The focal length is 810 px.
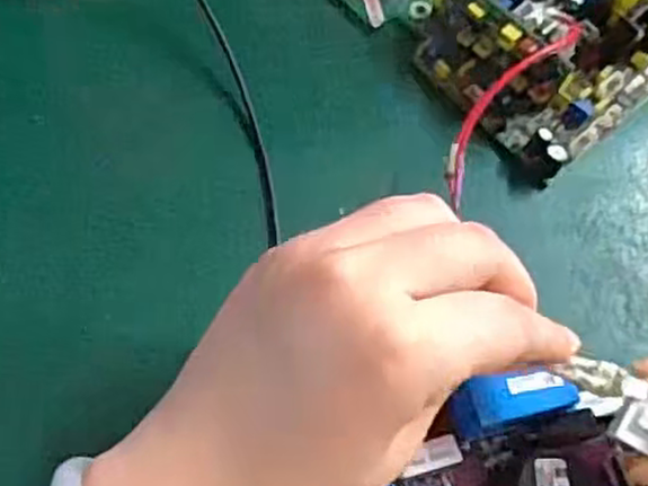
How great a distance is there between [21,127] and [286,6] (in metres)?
0.15

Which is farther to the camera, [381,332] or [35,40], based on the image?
[35,40]

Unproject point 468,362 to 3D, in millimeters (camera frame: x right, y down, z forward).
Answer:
(36, 30, 215)

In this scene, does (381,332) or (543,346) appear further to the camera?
(543,346)

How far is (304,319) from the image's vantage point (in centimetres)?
21.2

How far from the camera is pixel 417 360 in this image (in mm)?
206

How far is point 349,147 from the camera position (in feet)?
1.20

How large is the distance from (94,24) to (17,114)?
6.1cm

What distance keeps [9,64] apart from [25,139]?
40 millimetres

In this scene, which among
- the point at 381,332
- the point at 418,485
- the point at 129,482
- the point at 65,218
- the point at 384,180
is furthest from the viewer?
the point at 65,218

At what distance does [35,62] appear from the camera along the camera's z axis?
0.39 meters

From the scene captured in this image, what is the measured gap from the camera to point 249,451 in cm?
21.6

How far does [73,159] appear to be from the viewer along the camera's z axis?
416 mm

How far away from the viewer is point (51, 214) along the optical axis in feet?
1.40

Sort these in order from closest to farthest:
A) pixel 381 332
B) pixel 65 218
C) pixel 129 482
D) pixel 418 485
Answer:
1. pixel 381 332
2. pixel 129 482
3. pixel 418 485
4. pixel 65 218

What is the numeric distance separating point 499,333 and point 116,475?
113 mm

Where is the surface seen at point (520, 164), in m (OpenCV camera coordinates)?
(0.084, -0.035, 0.367)

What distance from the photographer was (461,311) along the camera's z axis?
0.22 metres

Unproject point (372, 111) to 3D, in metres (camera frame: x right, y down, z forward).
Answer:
(0.021, -0.060, 0.373)

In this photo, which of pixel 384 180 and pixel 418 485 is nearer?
pixel 418 485

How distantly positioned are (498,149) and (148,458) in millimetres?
214

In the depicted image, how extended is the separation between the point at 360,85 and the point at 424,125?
0.04 metres

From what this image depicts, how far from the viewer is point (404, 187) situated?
352mm
